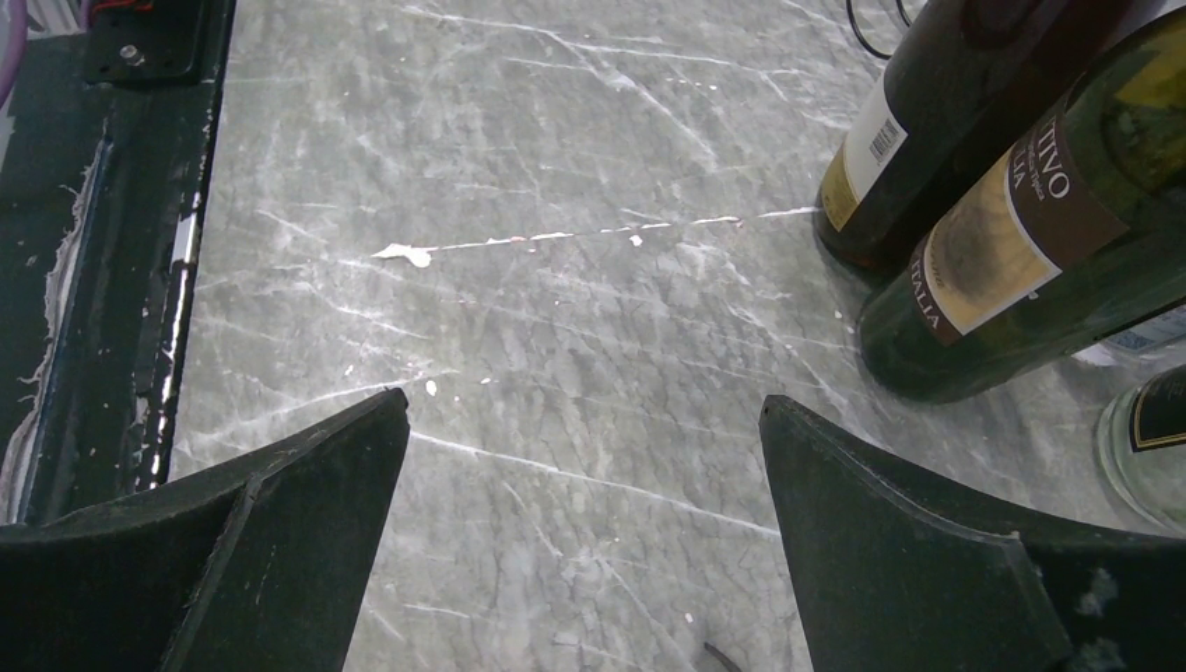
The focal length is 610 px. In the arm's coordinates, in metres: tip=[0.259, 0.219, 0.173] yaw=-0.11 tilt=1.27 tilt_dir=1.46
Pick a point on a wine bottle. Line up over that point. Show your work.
Wine bottle: pixel (1143, 419)
Going straight down, the gripper lands at: (588, 499)
Error right in the picture ≈ 0.261 m
Error up in the picture ≈ 0.033 m
Picture right, in the arm's axes = (cos(yaw), sin(yaw)) = (cos(-0.11), sin(-0.11)) = (0.994, -0.110)
Picture up, in the arm's axes = (-sin(yaw), cos(yaw)) = (0.110, 0.994)
Move = error right × picture right + error up × picture up = 0.261 × (0.994, -0.110) + 0.033 × (0.110, 0.994) = (0.263, 0.004) m
Target = tip + move = (0.259, 0.219) + (0.263, 0.004) = (0.522, 0.223) m
Length of the move = √(0.263² + 0.004²) = 0.263 m
Lined up to begin with (within 0.02 m)? 0.263 ≥ 0.02, so no
